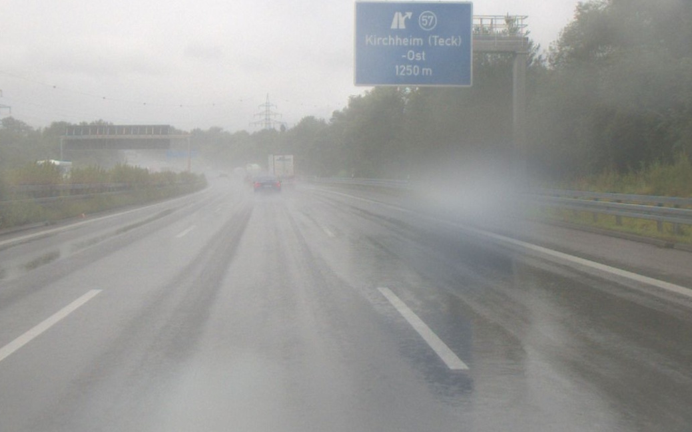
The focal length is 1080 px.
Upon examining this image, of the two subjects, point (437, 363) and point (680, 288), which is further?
point (437, 363)

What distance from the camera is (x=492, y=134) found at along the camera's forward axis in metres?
50.1

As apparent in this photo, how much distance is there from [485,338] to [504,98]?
419 inches

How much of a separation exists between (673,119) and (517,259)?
34.8 ft

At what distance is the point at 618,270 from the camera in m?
17.5

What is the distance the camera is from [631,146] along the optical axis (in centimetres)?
6171

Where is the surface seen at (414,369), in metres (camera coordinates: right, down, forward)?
(3.16, 6.77, 50.25)

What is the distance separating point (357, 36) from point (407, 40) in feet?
7.72

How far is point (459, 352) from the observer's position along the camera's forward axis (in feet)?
166

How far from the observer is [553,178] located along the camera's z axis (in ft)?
163

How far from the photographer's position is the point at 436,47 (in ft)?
163

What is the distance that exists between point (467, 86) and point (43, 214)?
23.3 metres

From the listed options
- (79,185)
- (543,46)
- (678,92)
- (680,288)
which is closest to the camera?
(680,288)

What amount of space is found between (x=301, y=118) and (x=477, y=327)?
12.4 m

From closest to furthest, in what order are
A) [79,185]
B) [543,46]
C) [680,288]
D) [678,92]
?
[680,288] < [79,185] < [543,46] < [678,92]

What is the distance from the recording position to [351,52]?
49559mm

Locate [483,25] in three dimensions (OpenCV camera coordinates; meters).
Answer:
(6.34, -8.39, 49.66)

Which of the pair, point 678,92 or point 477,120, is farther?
point 678,92

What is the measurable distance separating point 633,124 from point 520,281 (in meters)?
12.5

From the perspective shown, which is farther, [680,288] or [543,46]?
[543,46]

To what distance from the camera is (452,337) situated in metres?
50.5

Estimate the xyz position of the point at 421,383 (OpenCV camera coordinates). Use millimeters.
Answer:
(3479, 7379, 50236)

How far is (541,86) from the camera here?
1954 inches
